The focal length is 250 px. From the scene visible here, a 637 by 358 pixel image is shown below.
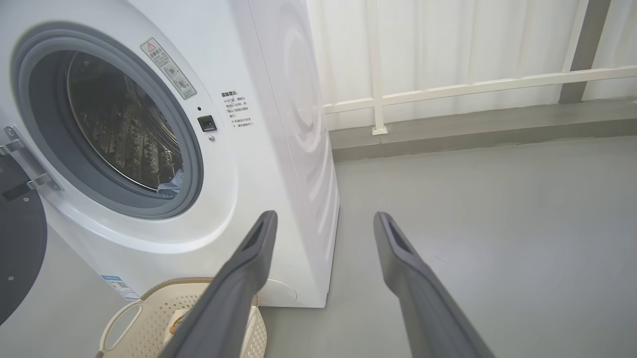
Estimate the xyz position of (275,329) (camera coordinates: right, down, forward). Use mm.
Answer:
(-96, 304, 564)

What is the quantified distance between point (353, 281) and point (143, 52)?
60.7 cm

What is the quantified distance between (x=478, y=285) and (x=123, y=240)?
806mm

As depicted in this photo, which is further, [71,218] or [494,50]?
[494,50]

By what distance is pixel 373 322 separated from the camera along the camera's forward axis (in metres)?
0.534

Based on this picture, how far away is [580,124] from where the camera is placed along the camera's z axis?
0.921 m

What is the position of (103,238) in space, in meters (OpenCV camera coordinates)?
(-0.471, 0.089, 0.526)

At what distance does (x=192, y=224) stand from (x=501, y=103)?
1.424 m

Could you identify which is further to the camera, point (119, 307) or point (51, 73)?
point (119, 307)

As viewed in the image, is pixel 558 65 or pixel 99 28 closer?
pixel 99 28

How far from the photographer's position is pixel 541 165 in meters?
0.857

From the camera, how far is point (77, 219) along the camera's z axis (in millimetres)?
510

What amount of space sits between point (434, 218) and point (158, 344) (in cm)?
80.1

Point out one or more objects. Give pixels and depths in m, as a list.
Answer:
- white railing (447, 89): 1.086 m

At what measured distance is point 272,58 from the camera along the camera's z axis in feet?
1.114

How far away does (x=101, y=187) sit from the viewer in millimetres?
489

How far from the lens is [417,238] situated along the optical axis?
70.4cm

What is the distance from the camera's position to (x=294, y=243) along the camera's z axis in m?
0.440
